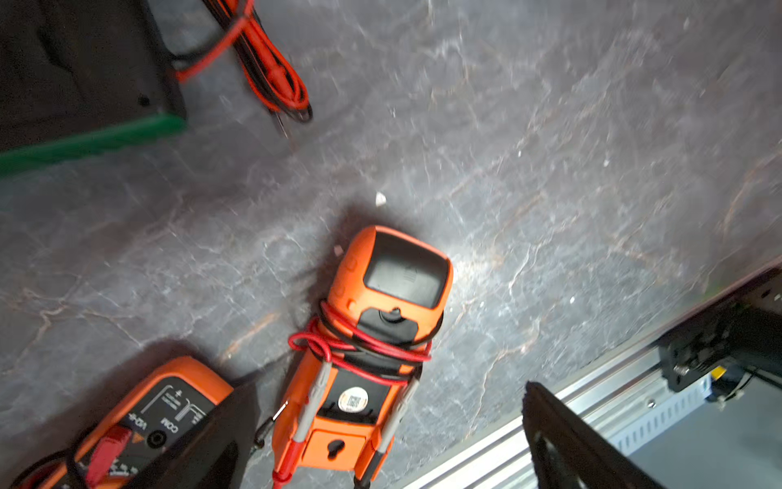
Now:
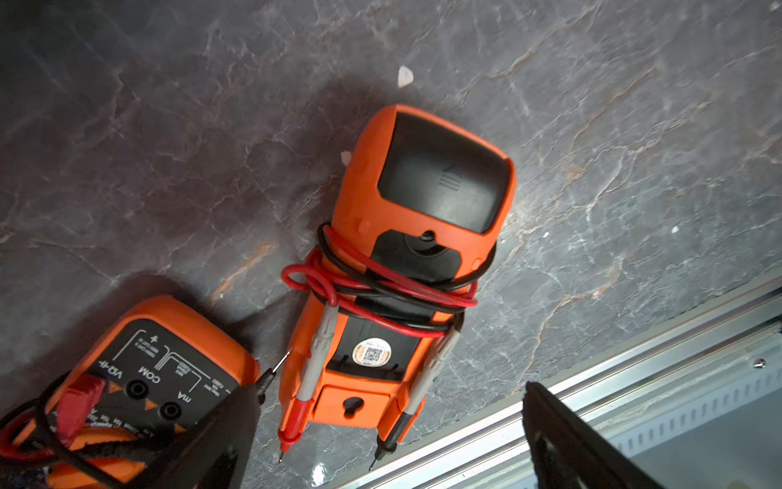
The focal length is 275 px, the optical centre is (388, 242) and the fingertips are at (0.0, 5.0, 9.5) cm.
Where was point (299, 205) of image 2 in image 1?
[300, 284]
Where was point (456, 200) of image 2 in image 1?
[414, 287]
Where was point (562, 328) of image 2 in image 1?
[501, 378]
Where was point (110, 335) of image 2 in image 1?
[142, 391]
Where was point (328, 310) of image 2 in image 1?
[324, 365]
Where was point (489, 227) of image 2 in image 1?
[436, 304]
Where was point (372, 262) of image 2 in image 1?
[357, 329]
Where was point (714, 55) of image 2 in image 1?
[576, 189]
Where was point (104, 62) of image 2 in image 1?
[172, 187]
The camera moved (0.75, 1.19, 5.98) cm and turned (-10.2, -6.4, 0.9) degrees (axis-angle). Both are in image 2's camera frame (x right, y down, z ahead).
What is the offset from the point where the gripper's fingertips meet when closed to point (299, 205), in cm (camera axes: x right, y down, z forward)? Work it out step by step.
Match in image 1: (300, 284)
Lens distortion: small
With the camera's turn undone = (300, 284) rotated by (10.2, 6.4, -0.9) degrees = (334, 235)
Parallax in x = 334 - 299 = 35 px
Pixels from centre = 334 - 388 = -54 px
Depth = (focal length * move right - pixels from centre * move ahead) / parallax = (275 * 0.75 - (-54) * 5.98) / 35 = (206.25 - (-322.92)) / 35 = 529.17 / 35 = 15.1 cm
Right of the camera = (x - centre x) * depth / focal length = (299 - 388) * 15.1 / 275 = -4.9 cm
Down from the camera = (y - centre y) * depth / focal length = (205 - 242) * 15.1 / 275 = -2.0 cm
Offset = (right, down, depth) - fingertips = (-4.9, -2.0, 15.1) - (0.0, 5.0, 9.5) = (-4.9, -7.0, 5.6) cm
If I closed now, would that point be between the fingertips? no
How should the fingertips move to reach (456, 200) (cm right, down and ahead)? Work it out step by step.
Match in image 1: (414, 287)
Lens distortion: small, but non-square pixels can throw off triangulation
Depth by eye ≈ 11.7 cm
Right of the camera = (x - centre x) * depth / focal length = (456 - 388) * 11.7 / 275 = 2.9 cm
Down from the camera = (y - centre y) * depth / focal length = (200 - 242) * 11.7 / 275 = -1.8 cm
Offset = (right, down, depth) - fingertips = (2.9, -1.8, 11.7) - (0.0, 5.0, 9.5) = (2.9, -6.8, 2.2) cm
If I closed now, would that point be between the fingertips? no
